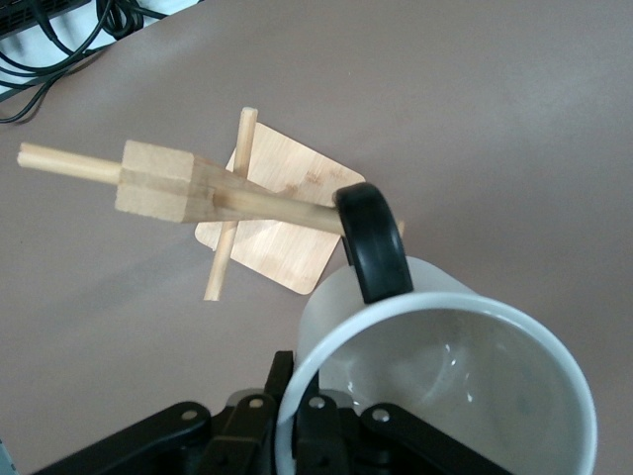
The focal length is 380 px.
Give me the depth of the rack peg @ (282, 208). About 16.3cm
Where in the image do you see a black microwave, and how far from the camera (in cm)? The camera can't see the black microwave from here.
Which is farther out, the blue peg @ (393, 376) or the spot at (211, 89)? I can't see the blue peg here.
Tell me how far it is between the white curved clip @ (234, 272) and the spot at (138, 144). No white curved clip in view, so I can't say.
